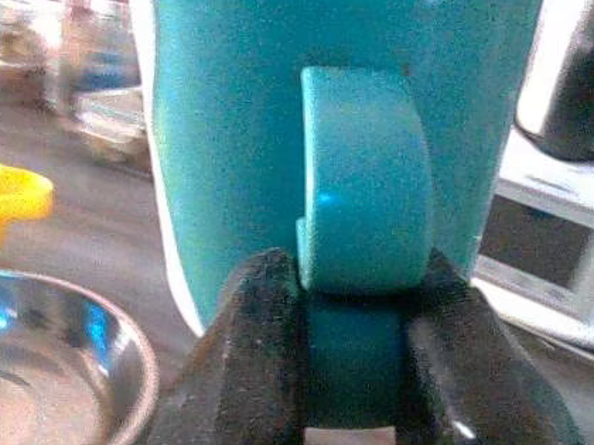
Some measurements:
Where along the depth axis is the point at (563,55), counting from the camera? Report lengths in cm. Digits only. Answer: 42.7
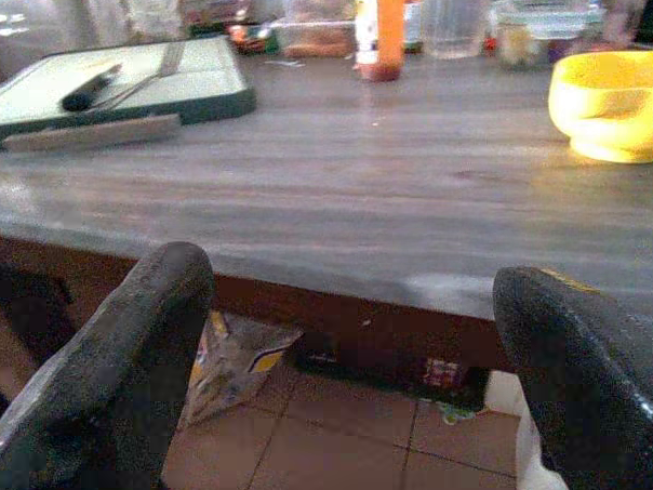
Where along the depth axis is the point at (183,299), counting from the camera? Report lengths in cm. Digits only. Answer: 8.2
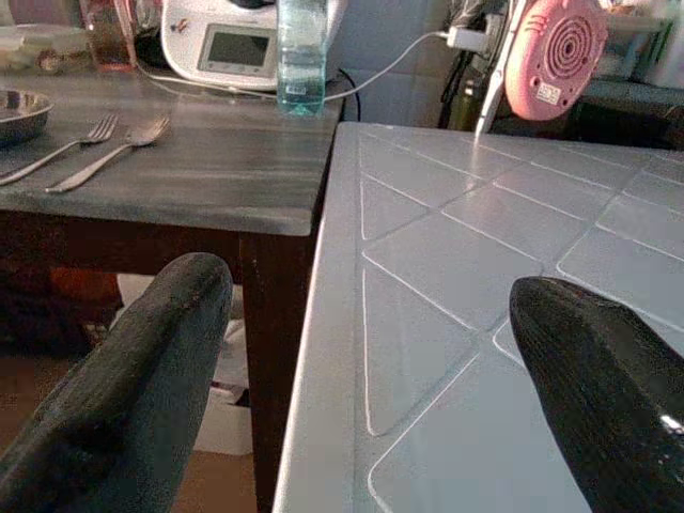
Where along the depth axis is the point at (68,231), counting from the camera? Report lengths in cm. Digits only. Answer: 36.7
